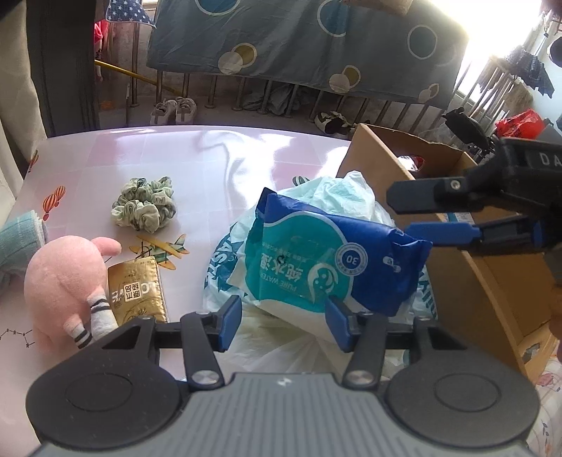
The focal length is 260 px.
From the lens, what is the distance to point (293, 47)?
1.010 metres

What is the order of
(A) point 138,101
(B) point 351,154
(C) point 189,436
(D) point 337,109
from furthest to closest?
(D) point 337,109 → (A) point 138,101 → (B) point 351,154 → (C) point 189,436

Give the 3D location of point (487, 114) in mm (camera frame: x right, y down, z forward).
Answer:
(1577, -969, 1392)

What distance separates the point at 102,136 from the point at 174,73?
40.15 inches

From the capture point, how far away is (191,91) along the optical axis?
46.77 inches

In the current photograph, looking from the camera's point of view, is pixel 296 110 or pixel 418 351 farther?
pixel 296 110

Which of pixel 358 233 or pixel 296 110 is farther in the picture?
pixel 296 110

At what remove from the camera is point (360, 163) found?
0.324 metres

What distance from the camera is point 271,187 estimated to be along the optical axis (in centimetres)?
36.3

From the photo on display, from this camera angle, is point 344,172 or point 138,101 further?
point 138,101

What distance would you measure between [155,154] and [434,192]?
37.5cm

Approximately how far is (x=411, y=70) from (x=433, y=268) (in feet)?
4.732

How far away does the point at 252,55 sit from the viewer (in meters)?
1.021

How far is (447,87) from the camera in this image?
1.198 metres

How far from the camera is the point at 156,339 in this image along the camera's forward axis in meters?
0.085

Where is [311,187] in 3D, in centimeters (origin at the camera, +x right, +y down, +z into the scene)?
(2.8, -5.2, 25.7)

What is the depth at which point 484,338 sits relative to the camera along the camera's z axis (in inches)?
6.65

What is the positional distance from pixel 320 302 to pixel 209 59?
4.206 ft

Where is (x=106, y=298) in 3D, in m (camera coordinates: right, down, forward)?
(-0.153, 0.051, 0.184)

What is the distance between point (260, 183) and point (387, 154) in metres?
0.177

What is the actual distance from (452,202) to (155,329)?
5.37 inches

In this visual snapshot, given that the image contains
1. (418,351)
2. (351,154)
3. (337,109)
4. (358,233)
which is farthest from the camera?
(337,109)

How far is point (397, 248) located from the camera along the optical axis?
5.66 inches
